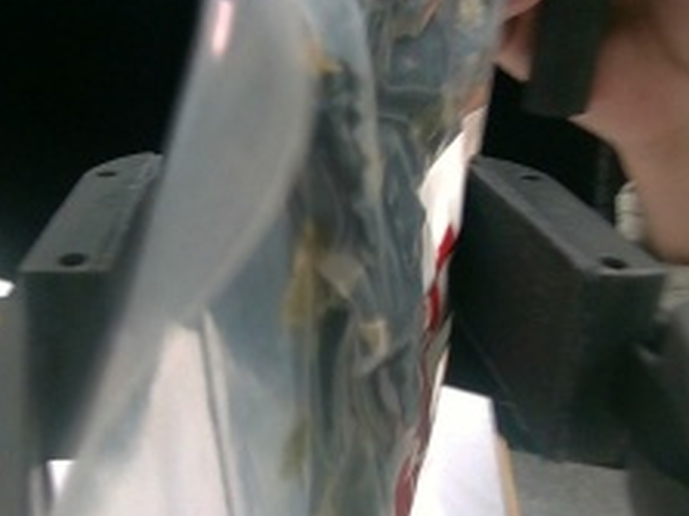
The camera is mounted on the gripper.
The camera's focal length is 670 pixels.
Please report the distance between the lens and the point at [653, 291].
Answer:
82 millimetres.
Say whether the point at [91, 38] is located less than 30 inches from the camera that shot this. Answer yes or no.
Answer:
No.
